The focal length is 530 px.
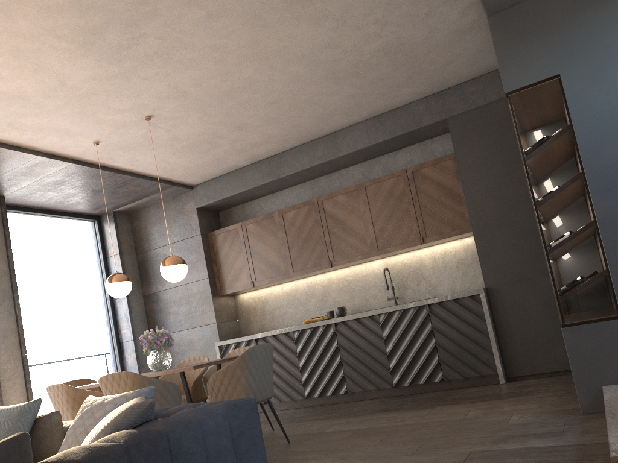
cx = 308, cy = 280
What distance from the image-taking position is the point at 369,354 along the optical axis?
19.2 ft

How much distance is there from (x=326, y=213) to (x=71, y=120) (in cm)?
290

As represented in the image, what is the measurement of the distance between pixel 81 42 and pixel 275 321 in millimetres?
4243

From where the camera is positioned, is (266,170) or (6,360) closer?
(6,360)

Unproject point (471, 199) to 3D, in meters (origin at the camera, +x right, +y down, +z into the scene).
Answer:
(1.65, -0.82, 5.40)

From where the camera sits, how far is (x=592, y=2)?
3.40 metres

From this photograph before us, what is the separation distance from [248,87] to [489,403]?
133 inches

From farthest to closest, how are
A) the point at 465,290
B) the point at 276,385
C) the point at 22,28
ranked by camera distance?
the point at 276,385, the point at 465,290, the point at 22,28

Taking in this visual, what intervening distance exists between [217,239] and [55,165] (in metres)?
2.25

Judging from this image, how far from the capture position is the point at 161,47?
3831 millimetres

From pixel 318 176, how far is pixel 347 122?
0.97 meters

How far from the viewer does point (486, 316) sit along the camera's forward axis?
5253 millimetres

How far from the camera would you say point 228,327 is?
7138 mm

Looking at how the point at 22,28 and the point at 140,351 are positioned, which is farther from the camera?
the point at 140,351

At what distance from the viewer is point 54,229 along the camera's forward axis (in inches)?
268

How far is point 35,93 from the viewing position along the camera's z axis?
4.11 metres

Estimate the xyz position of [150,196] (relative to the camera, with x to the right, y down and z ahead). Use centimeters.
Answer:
(-209, -111, 702)

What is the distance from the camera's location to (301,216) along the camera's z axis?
256 inches

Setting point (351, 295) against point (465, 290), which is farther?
point (351, 295)

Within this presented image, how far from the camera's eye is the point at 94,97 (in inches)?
171

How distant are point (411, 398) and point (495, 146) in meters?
2.66

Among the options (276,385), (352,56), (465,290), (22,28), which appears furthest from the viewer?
(276,385)

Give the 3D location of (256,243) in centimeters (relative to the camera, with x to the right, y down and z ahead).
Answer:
(-68, -47, 681)
